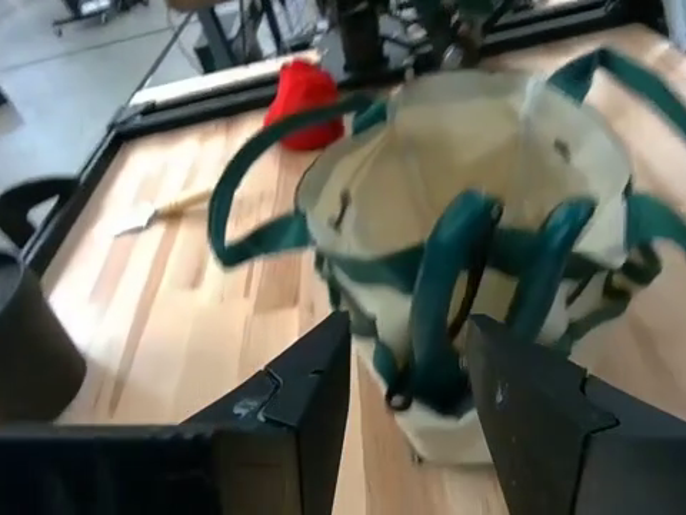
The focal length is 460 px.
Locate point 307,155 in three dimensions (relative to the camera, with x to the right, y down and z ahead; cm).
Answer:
(-4.0, -11.8, 54.1)

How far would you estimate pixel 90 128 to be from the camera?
3.291 metres

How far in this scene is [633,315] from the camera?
29.5 cm

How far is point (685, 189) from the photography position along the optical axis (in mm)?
360

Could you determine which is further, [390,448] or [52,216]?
[52,216]

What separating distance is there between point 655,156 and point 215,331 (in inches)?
16.37

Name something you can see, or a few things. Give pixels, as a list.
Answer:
- loop handles [250,188]

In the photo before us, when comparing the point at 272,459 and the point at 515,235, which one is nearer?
the point at 272,459

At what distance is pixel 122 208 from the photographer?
1.846ft

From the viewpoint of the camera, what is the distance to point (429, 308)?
161mm

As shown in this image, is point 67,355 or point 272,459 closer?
point 272,459

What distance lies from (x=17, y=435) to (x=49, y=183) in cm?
62.4

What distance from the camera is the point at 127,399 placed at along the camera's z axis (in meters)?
0.356

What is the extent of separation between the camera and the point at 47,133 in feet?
11.094

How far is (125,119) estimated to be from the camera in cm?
70.9

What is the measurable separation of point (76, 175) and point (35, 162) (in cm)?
301.1

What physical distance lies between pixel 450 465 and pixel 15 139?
4110mm

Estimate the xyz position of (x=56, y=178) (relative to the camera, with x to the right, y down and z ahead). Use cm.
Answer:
(-33.8, -9.4, 56.7)
